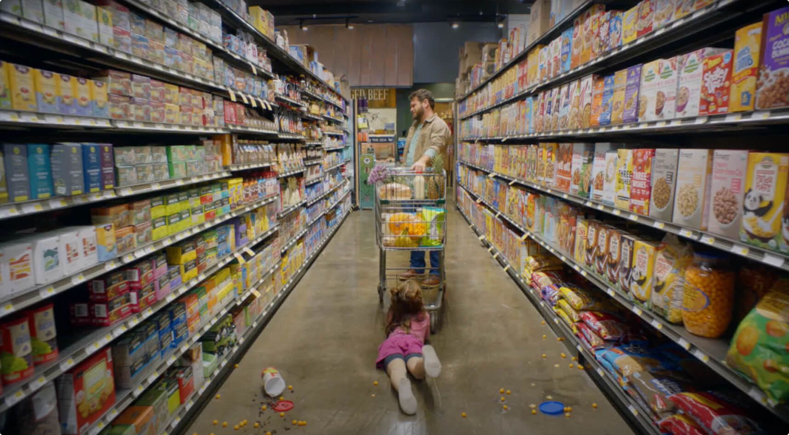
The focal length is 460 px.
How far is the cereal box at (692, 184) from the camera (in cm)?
215.8
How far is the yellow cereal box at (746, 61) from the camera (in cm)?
186.1
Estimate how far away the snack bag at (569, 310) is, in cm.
360.9
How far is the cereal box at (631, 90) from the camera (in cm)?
269.9
